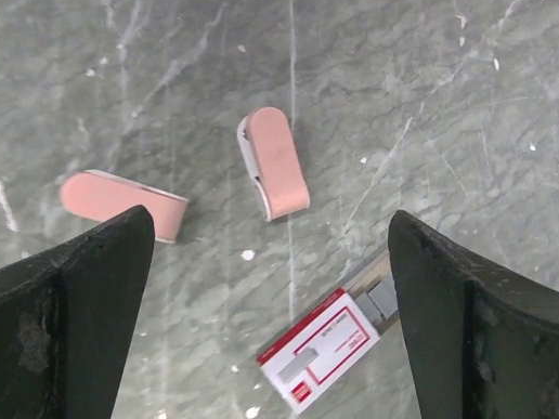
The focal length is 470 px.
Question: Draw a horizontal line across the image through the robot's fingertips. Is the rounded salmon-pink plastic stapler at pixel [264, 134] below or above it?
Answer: above

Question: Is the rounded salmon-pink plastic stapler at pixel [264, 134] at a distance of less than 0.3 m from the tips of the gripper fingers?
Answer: yes

